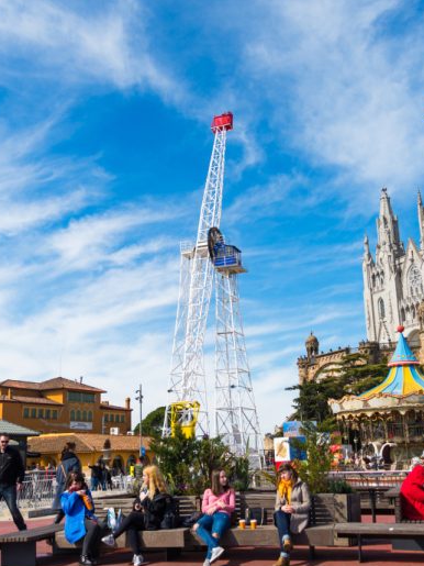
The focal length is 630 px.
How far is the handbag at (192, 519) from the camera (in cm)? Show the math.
Opposite edges: (183, 527), (199, 511)
True span ≈ 30.2 cm
Span in the image = √((199 − 183)² + (527 − 511)²) = 23 px
Distance = focal length × true span / span in the image = 630 × 30.2 / 23 = 827.2 cm
